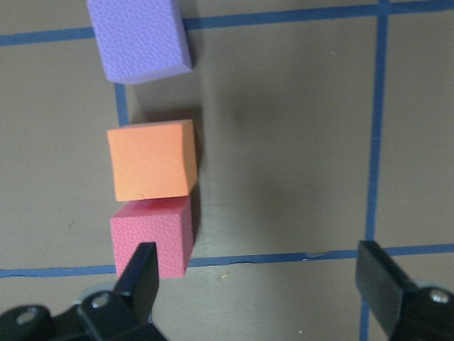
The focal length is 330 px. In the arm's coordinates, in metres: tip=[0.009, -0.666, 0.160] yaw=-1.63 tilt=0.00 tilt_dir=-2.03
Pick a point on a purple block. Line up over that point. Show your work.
Purple block: pixel (139, 33)
Where the gripper would land: (247, 172)
Error right in the image ~ -0.078 m
Error up in the image ~ 0.117 m
Image right, in the arm's axes = (cos(yaw), sin(yaw)) = (cos(-1.63), sin(-1.63)) = (-0.059, -0.998)
Image up, in the arm's axes = (-sin(yaw), cos(yaw)) = (0.998, -0.059)
Move = error right * image right + error up * image up = -0.078 * (-0.059, -0.998) + 0.117 * (0.998, -0.059) = (0.121, 0.071) m
Goal = tip + move = (0.009, -0.666) + (0.121, 0.071) = (0.130, -0.595) m
Distance to move = sqrt(0.121**2 + 0.071**2) = 0.140 m
Lined up before the move (within 0.02 m)? 0.140 >= 0.02, so no
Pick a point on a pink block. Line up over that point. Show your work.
Pink block: pixel (159, 220)
Where the gripper would land: (247, 172)
Error right in the image ~ -0.075 m
Error up in the image ~ -0.030 m
Image right, in the arm's axes = (cos(yaw), sin(yaw)) = (cos(-1.63), sin(-1.63)) = (-0.059, -0.998)
Image up, in the arm's axes = (-sin(yaw), cos(yaw)) = (0.998, -0.059)
Move = error right * image right + error up * image up = -0.075 * (-0.059, -0.998) + (-0.030) * (0.998, -0.059) = (-0.026, 0.077) m
Goal = tip + move = (0.009, -0.666) + (-0.026, 0.077) = (-0.017, -0.589) m
Distance to move = sqrt((-0.026)**2 + 0.077**2) = 0.081 m
Lined up before the move (within 0.02 m)? 0.081 >= 0.02, so no
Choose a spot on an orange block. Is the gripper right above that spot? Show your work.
Orange block: pixel (152, 154)
Where the gripper would land: (247, 172)
Error right in the image ~ -0.079 m
Error up in the image ~ 0.027 m
Image right, in the arm's axes = (cos(yaw), sin(yaw)) = (cos(-1.63), sin(-1.63)) = (-0.059, -0.998)
Image up, in the arm's axes = (-sin(yaw), cos(yaw)) = (0.998, -0.059)
Move = error right * image right + error up * image up = -0.079 * (-0.059, -0.998) + 0.027 * (0.998, -0.059) = (0.032, 0.077) m
Goal = tip + move = (0.009, -0.666) + (0.032, 0.077) = (0.041, -0.589) m
Distance to move = sqrt(0.032**2 + 0.077**2) = 0.083 m
Lined up (within 0.02 m)? 0.083 >= 0.02, so no
